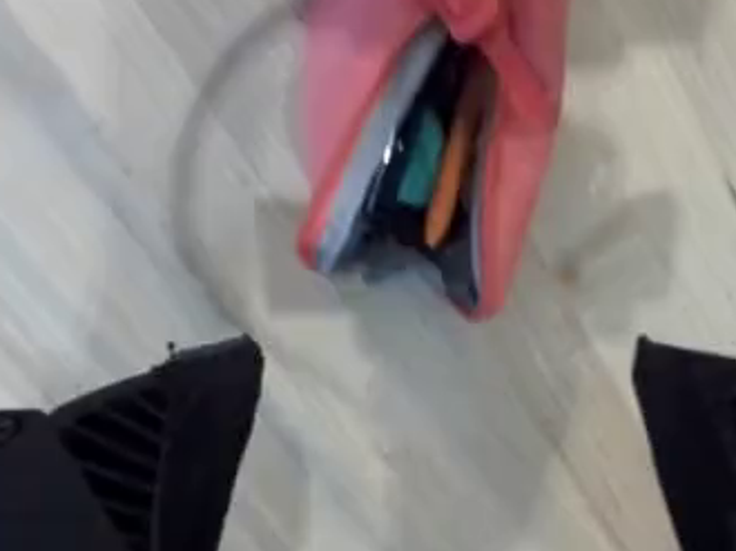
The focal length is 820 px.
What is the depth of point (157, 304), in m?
0.38
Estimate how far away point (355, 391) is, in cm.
40.4
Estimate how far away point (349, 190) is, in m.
0.27
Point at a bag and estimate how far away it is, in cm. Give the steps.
Position in the image: (436, 50)
Edge pixels: (304, 98), (555, 118)
Size in pixels = sqrt((555 - 304)^2 + (118 - 98)^2) = 252 px
Actual size: about 8.9 cm
Depth = focal length * actual size / size in pixels = 820 * 8.9 / 252 = 29.0 cm
